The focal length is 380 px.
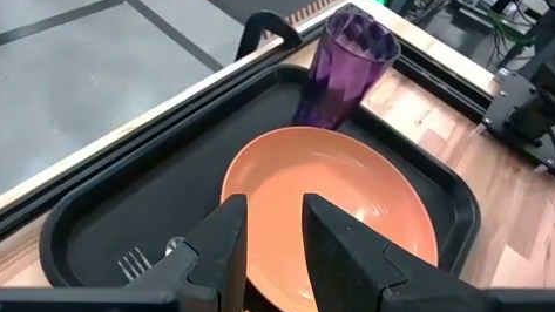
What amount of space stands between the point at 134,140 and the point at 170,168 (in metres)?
0.054

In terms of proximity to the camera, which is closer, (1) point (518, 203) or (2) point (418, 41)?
(1) point (518, 203)

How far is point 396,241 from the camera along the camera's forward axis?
46.6 cm

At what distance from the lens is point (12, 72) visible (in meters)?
1.520

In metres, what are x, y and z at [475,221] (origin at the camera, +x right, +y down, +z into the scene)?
(0.253, 0.083, 0.511)

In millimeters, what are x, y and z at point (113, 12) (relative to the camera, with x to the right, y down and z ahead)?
(-889, -778, 1958)

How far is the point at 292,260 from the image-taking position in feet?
1.366

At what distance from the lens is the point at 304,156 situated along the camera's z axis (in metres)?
0.500

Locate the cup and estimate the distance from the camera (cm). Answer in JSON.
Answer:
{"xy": [346, 67], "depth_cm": 43.3}

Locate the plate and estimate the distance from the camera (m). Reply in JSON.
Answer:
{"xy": [354, 182], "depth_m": 0.502}

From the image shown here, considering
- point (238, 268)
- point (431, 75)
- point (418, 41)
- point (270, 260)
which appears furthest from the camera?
point (418, 41)

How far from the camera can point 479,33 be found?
2.670 m

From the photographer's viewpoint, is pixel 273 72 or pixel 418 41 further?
pixel 418 41

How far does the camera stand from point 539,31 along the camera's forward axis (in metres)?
2.045

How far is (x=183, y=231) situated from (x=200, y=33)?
184.9 cm

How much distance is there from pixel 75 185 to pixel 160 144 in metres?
0.103

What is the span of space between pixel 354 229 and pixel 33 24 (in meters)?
2.144

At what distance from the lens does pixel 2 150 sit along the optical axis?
1.297 m

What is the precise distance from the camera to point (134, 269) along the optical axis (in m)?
0.361
